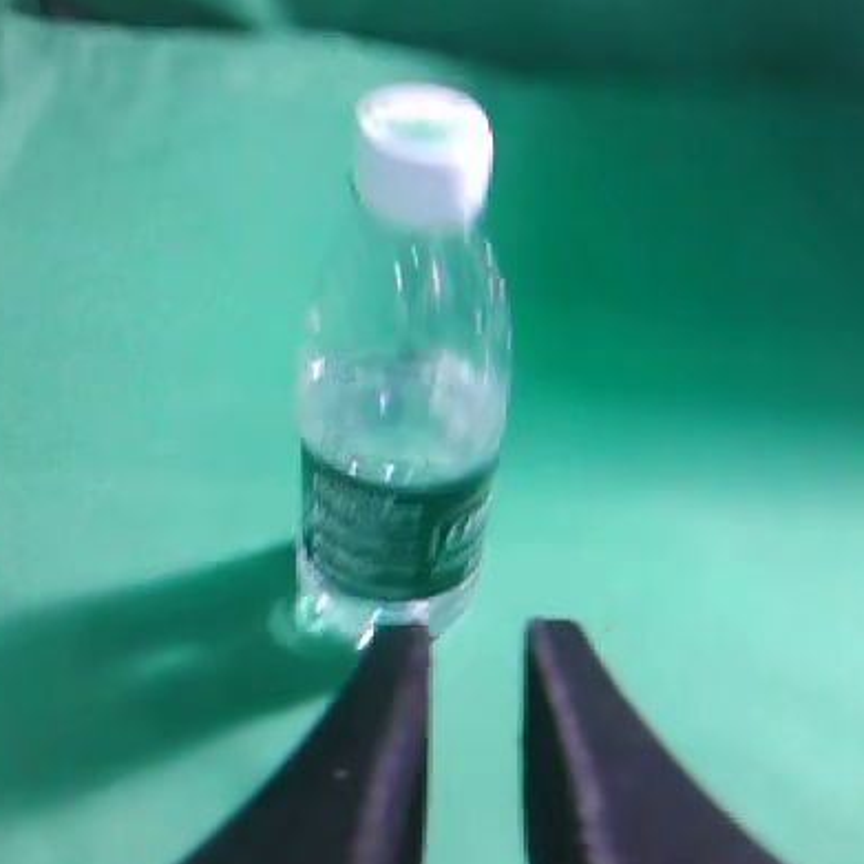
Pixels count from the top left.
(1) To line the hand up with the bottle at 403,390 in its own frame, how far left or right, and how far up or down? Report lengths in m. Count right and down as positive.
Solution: (-0.019, 0.021)
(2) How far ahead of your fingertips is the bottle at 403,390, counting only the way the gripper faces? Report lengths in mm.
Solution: 163
